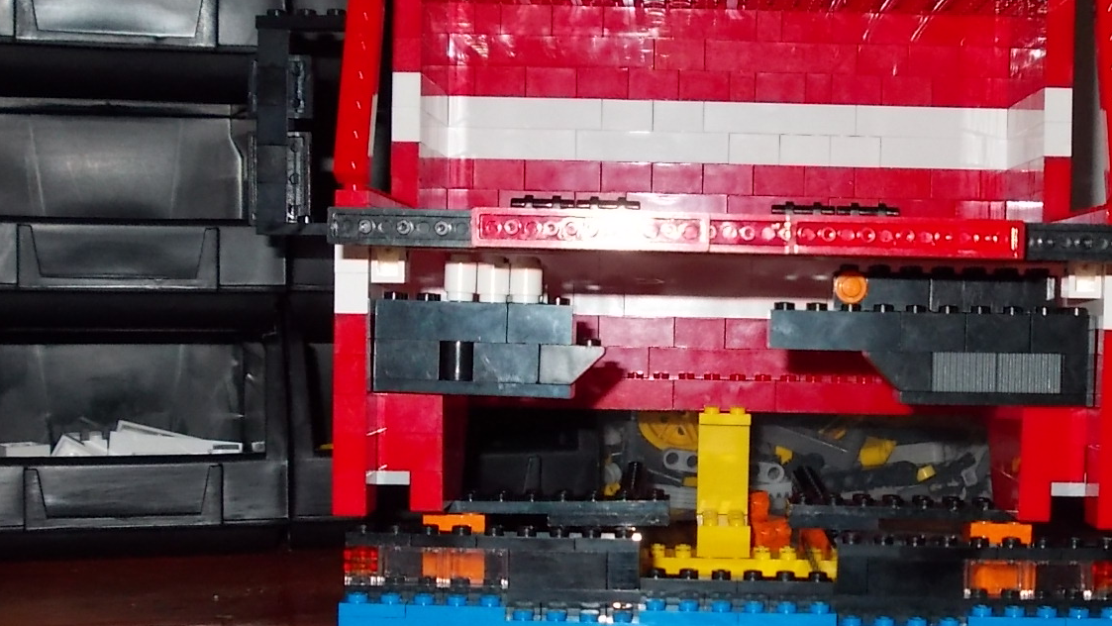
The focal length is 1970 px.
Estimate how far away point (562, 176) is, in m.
0.62
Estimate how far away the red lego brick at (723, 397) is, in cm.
62.4
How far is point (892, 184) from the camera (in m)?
0.62
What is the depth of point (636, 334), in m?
0.62
